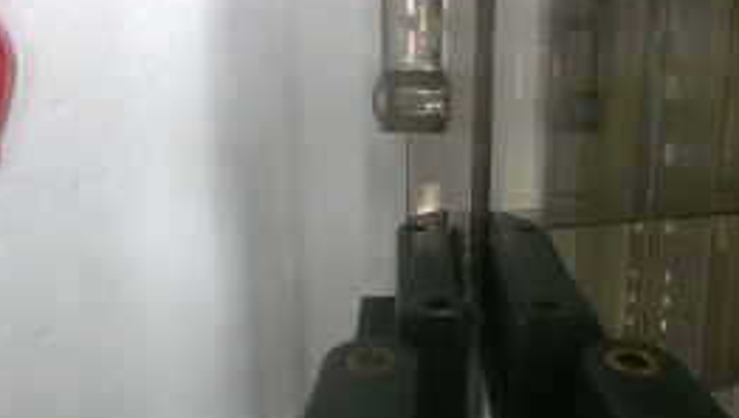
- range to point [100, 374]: 5.4 inches
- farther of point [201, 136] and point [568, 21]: point [568, 21]
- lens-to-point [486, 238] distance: 4.2 inches
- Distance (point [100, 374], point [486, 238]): 3.6 inches
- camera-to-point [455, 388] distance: 3.1 inches
